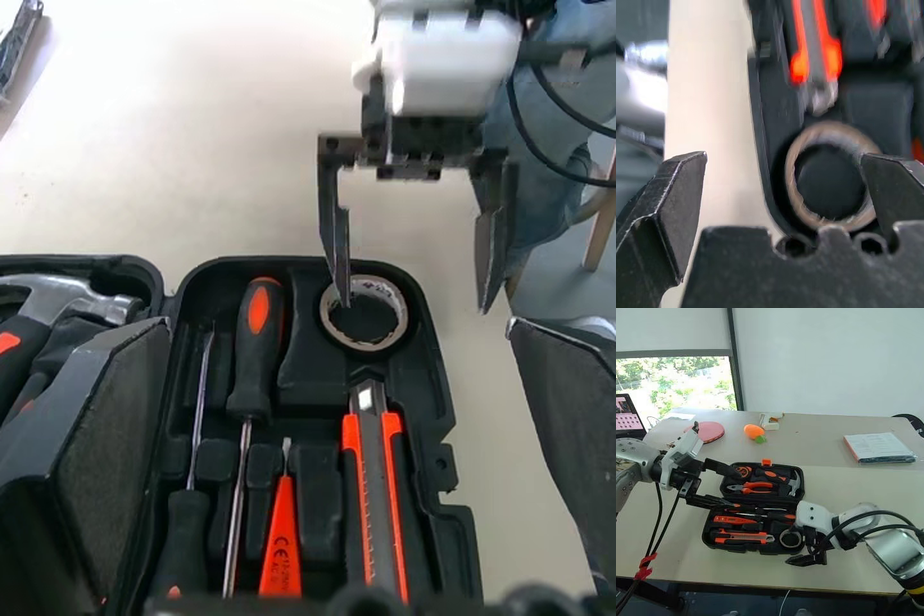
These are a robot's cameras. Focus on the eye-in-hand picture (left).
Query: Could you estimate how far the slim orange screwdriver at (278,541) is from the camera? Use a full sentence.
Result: The slim orange screwdriver at (278,541) lies at roughly 7.8 in from the camera.
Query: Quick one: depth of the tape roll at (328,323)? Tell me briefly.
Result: The depth of the tape roll at (328,323) is 10.2 in.
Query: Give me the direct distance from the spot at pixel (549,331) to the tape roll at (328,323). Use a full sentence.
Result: The distance of the spot at pixel (549,331) from the tape roll at (328,323) is about 6.8 in.
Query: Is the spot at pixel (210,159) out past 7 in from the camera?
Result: Yep.
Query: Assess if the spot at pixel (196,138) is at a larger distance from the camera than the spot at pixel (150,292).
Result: Yep.
